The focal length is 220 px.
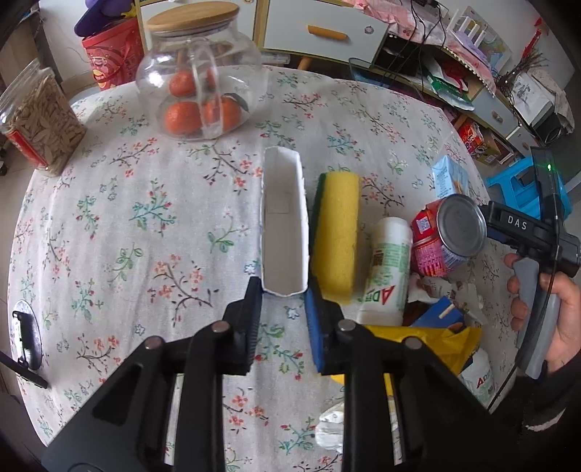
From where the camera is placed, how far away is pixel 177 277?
0.510 ft

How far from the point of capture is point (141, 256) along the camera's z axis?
15.6 cm

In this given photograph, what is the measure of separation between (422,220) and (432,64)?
928mm

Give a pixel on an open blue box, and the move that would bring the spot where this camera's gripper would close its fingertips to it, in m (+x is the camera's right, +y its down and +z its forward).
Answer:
(285, 232), offset (0.002, -0.032, -0.006)

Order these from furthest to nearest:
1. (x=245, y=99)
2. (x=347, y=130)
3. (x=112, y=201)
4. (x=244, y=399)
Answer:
(x=347, y=130) → (x=245, y=99) → (x=112, y=201) → (x=244, y=399)

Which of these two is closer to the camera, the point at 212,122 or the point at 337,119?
the point at 212,122

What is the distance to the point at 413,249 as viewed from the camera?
0.185 metres

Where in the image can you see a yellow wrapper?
[429,338]

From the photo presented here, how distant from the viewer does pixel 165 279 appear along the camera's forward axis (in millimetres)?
153

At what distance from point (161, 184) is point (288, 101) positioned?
0.178 meters

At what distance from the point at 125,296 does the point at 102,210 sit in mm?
88

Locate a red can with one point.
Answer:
(447, 232)

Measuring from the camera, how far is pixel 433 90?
1.992ft

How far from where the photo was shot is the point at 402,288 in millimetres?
148

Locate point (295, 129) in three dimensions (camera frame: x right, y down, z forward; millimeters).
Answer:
(14, -108, 228)

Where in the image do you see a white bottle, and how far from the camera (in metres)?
(385, 269), 0.156 metres

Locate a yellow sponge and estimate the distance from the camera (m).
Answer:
(338, 232), 0.147 m

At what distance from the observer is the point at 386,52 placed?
1.699 ft

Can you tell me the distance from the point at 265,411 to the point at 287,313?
3.25 inches

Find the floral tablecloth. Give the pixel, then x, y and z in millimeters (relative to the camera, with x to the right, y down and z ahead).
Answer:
[109, 218], at (-160, -9, 161)

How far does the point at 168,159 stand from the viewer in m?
0.191

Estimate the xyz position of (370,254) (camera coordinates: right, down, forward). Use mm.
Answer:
(80, 23, 191)

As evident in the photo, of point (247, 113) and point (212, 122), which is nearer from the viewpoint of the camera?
point (212, 122)
